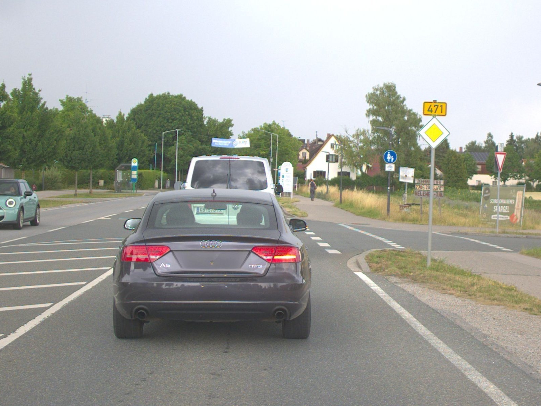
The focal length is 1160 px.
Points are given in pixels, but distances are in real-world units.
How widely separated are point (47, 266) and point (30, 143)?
38.3 metres

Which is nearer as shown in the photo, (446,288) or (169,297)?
(169,297)

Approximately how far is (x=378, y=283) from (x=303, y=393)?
8.89 metres

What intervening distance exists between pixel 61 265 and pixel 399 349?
1025cm

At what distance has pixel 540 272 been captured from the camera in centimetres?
2267

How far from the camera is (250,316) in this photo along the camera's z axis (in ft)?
31.6

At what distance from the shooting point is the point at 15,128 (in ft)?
184

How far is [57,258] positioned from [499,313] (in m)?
9.94

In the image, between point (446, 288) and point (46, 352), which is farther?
point (446, 288)

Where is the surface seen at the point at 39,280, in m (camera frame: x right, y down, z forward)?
(-3.37, 1.13, 16.90)

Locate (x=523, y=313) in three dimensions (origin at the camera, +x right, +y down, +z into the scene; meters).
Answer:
(3.07, 1.34, 14.08)

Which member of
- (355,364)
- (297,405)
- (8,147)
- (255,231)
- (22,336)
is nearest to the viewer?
(297,405)

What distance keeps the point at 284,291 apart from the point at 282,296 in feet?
0.28

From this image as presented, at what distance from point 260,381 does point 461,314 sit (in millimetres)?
5473

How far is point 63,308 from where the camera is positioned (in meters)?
13.4

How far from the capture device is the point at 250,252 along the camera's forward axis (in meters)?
9.74

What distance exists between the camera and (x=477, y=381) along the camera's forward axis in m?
8.77

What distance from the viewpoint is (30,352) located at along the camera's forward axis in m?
9.98

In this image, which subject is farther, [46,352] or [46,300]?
[46,300]

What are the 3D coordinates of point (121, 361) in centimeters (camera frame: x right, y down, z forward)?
(-124, 132, 967)

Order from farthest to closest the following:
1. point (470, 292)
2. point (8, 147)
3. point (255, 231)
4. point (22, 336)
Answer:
point (8, 147) → point (470, 292) → point (22, 336) → point (255, 231)

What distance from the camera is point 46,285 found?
16.1m

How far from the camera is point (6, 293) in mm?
14978
